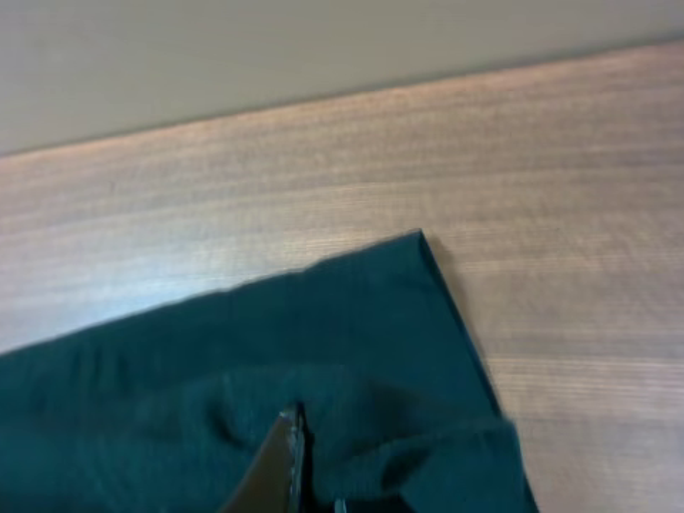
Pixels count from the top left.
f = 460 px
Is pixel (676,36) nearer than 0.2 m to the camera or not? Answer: No.
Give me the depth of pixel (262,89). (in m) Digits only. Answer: 0.402
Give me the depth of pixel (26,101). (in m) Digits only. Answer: 0.422
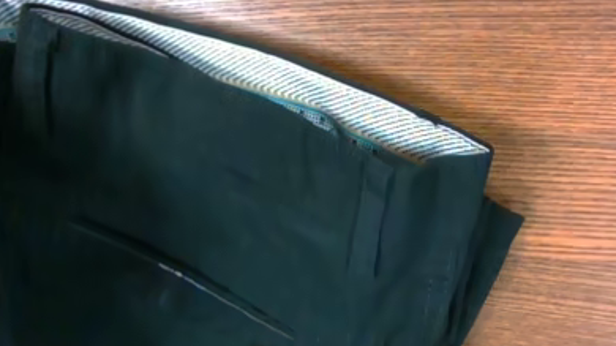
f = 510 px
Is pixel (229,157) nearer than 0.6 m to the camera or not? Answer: Yes.
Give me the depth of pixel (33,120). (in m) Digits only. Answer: 0.300
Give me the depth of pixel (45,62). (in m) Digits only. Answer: 0.289
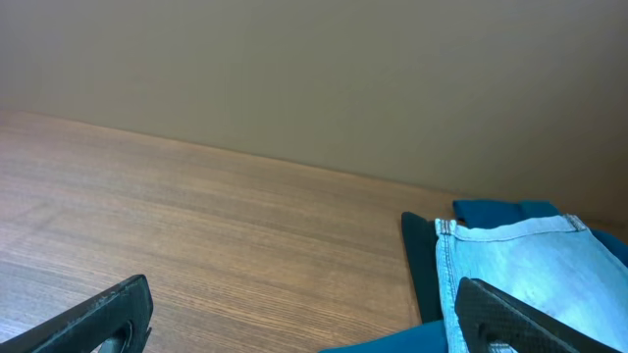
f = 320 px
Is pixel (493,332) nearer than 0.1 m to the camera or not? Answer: Yes.
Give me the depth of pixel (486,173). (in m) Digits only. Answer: 0.577
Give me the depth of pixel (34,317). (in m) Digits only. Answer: 0.274
